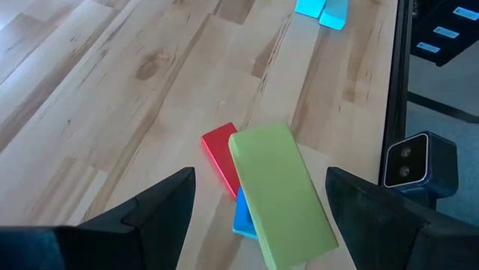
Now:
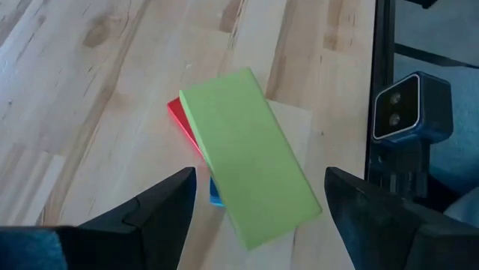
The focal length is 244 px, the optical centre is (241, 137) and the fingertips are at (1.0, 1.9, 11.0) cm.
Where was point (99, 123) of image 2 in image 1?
[141, 145]
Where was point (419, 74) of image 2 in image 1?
[428, 134]
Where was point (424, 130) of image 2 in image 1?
[431, 185]
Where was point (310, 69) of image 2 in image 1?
[329, 116]
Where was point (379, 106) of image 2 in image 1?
[390, 157]
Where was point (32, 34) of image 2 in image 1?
[95, 64]
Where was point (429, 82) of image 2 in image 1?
[436, 142]
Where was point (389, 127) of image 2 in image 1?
[399, 177]
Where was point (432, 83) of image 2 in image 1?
[439, 143]
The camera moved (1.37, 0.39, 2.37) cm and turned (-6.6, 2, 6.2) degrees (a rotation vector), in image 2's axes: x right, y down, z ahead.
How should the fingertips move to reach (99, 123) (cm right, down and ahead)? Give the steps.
Same point in image 1: (141, 145)
Lens distortion: small
With the camera's turn undone = (141, 145) rotated by (6.6, -2, -6.2) degrees = (131, 128)
Disparity in x = 131 − 99 = 32 px
Pixels from centre = 131 − 241 = -110 px
Depth = (focal length × move right − pixels from centre × move ahead) ÷ disparity = (244 × 1.37 − (-110) × 2.37) ÷ 32 = (334.28 − (-260.7)) ÷ 32 = 594.98 ÷ 32 = 18.6 cm
Right of the camera = (x − centre x) × depth ÷ focal length = (99 − 241) × 18.6 ÷ 244 = -10.8 cm
Down from the camera = (y − centre y) × depth ÷ focal length = (123 − 137) × 18.6 ÷ 244 = -1.1 cm
From the fingertips = (right, down, depth) − fingertips = (-10.8, -1.1, 18.6) − (1.0, 1.9, 11.0) = (-11.8, -3.0, 7.6) cm
Between the fingers? no
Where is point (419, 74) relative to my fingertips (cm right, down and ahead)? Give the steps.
Same point in image 1: (428, 134)
Lens distortion: small
With the camera's turn undone = (428, 134) rotated by (6.6, -2, -6.2) degrees = (414, 87)
Disparity in y = 87 − 74 = 13 px
Pixels from centre = 87 − 137 = -50 px
Depth = (focal length × move down − pixels from centre × move ahead) ÷ disparity = (244 × 0.39 − (-50) × 2.37) ÷ 13 = (95.16 − (-118.5)) ÷ 13 = 213.66 ÷ 13 = 16.4 cm
Right of the camera ≈ 12.2 cm
Down from the camera ≈ -4.3 cm
From the fingertips = (right, down, depth) − fingertips = (12.2, -4.3, 16.4) − (1.0, 1.9, 11.0) = (11.2, -6.2, 5.4) cm
Between the fingers? no
